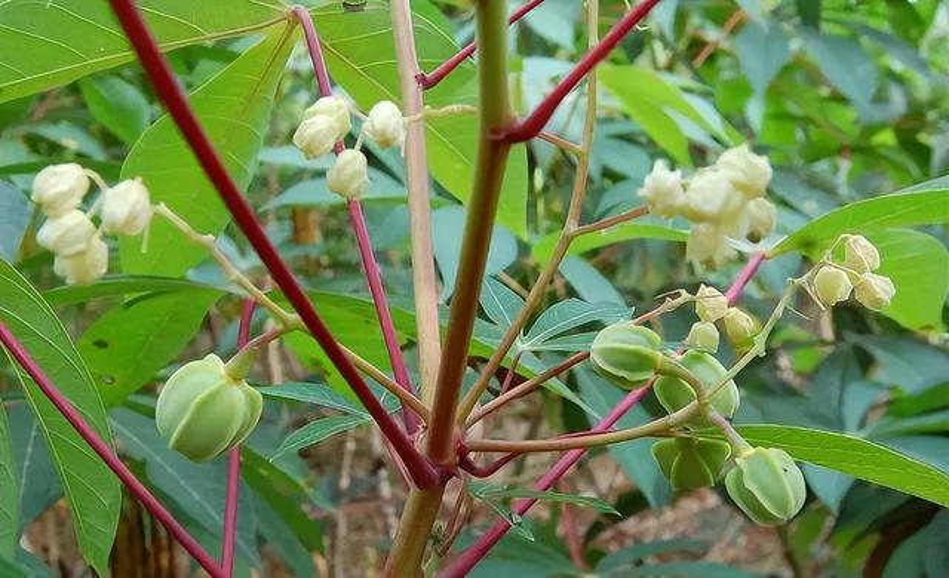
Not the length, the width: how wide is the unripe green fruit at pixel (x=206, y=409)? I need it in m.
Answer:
0.015 m
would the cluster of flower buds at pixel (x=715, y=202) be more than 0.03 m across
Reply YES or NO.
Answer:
NO
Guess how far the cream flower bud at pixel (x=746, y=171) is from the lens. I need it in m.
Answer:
0.223 m
